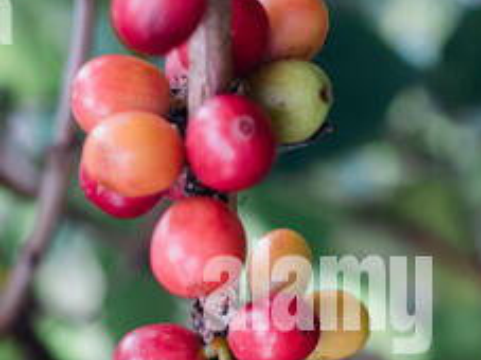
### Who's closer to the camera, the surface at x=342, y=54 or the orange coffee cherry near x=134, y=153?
The orange coffee cherry near x=134, y=153.

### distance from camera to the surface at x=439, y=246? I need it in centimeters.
52.7cm.

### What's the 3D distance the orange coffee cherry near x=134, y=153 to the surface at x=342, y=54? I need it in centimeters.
27.2cm.

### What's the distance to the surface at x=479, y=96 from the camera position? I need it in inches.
20.5in.

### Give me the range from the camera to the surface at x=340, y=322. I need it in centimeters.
21.4cm.

